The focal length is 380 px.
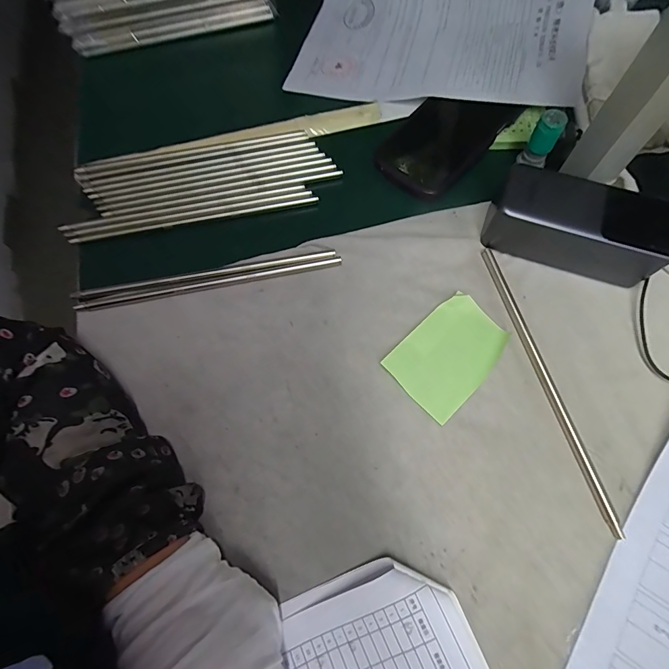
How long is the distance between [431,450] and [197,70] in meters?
0.585

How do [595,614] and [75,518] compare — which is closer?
[75,518]

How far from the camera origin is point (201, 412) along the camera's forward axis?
28.8 centimetres

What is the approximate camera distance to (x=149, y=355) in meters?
0.304

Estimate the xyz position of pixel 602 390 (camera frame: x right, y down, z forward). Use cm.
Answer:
(20.1, 4.2, 28.1)

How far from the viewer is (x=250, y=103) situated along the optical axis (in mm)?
653

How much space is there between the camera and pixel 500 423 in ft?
0.900

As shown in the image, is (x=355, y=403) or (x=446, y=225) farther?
(x=446, y=225)

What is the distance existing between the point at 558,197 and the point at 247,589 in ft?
1.145

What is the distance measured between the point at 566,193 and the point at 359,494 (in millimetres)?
277

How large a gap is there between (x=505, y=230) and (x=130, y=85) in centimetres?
60.4

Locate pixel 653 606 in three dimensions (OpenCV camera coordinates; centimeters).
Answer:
(19.9, 17.0, 23.4)

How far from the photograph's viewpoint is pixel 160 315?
31.8 cm

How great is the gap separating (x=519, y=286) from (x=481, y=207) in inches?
3.36

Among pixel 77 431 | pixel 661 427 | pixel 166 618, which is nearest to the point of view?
pixel 166 618

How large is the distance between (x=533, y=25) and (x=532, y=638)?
1.758 ft

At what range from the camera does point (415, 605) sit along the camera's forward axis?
8.97 inches

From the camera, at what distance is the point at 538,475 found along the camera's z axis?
10.36 inches

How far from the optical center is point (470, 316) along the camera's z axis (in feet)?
0.984

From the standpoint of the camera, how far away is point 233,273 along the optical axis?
32.5 cm

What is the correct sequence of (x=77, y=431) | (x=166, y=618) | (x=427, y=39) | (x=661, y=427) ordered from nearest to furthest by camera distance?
(x=166, y=618), (x=77, y=431), (x=661, y=427), (x=427, y=39)

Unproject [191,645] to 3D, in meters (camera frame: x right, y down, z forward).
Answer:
(-0.074, 0.161, 0.194)
